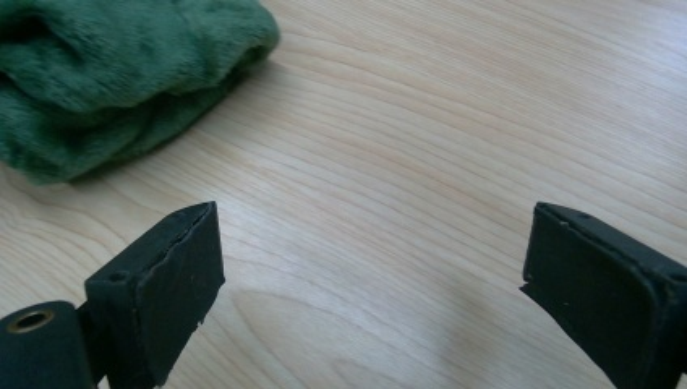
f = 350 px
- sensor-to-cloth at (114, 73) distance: 0.11 metres
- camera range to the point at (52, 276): 0.12 metres
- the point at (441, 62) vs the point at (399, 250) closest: the point at (399, 250)
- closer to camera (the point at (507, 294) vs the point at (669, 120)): the point at (507, 294)
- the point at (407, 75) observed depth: 0.17 metres
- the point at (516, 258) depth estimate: 0.13 metres
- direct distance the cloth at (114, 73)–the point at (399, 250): 0.11 metres
